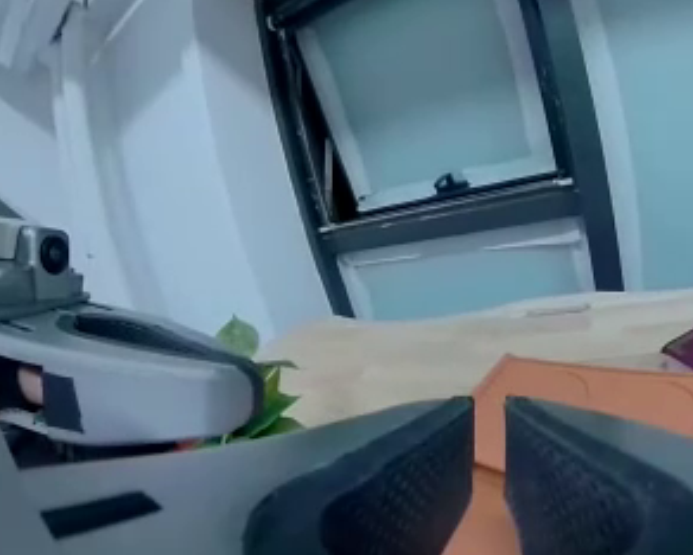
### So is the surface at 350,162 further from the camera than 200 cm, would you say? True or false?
False.

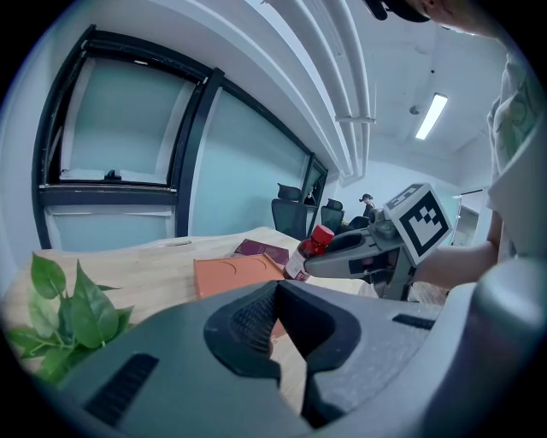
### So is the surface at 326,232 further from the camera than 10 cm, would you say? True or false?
True.

